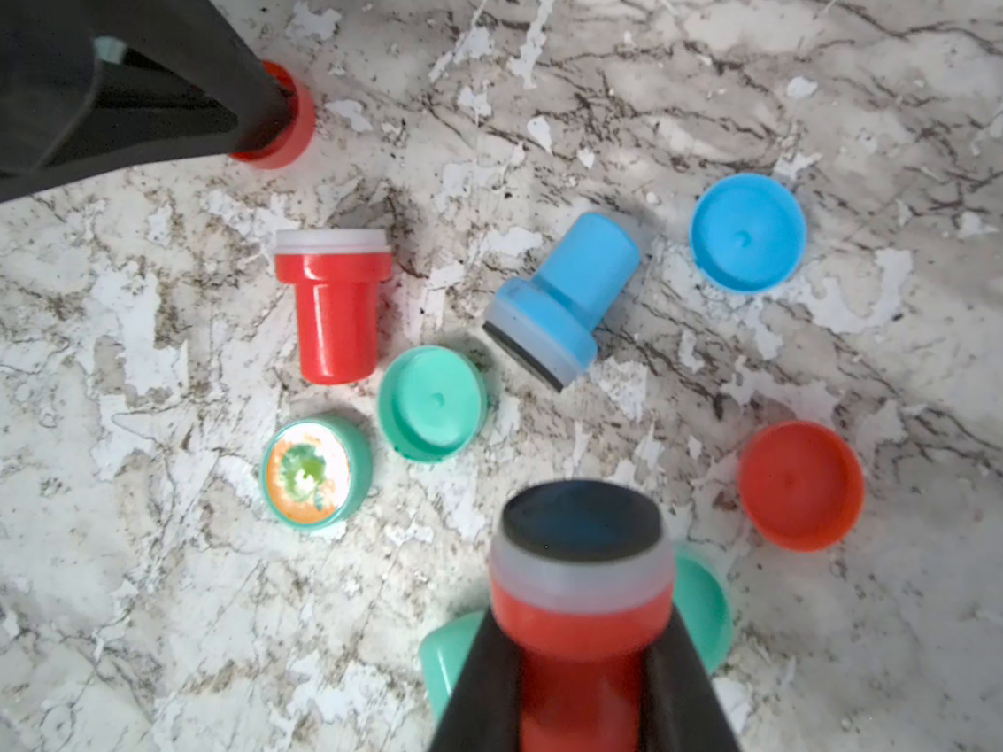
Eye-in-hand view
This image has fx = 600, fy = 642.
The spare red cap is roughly 28mm across.
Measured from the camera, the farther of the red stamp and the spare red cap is the spare red cap.
